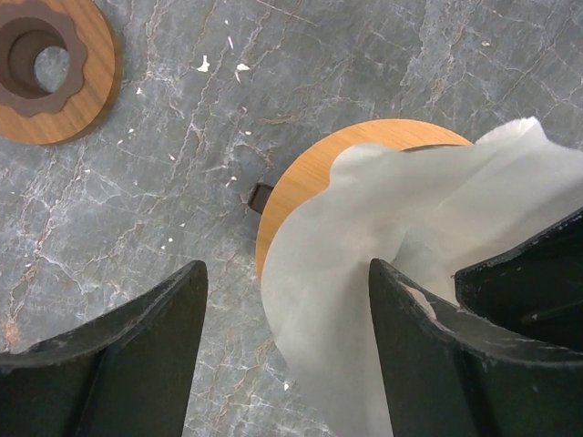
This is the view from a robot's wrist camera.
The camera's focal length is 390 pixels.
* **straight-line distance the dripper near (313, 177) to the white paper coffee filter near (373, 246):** 38 mm.
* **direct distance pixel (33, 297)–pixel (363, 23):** 292 mm.
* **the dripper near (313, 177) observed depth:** 167 mm.
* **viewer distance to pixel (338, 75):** 257 mm.
